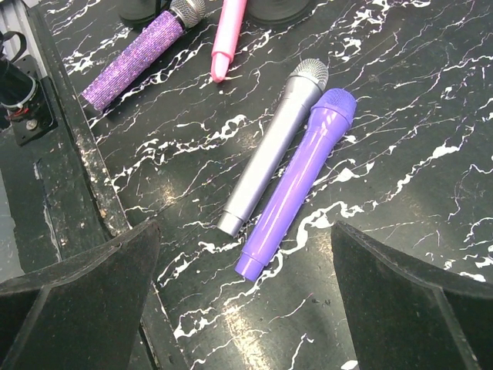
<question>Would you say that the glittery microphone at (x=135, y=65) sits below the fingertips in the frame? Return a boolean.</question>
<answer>false</answer>
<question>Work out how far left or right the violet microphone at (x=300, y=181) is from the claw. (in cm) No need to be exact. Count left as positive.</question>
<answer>-6</answer>
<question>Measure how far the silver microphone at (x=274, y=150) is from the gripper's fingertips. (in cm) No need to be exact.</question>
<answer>21</answer>
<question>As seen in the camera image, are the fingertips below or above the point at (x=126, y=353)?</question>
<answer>above</answer>
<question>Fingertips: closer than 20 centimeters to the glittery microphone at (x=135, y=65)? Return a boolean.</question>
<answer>false</answer>
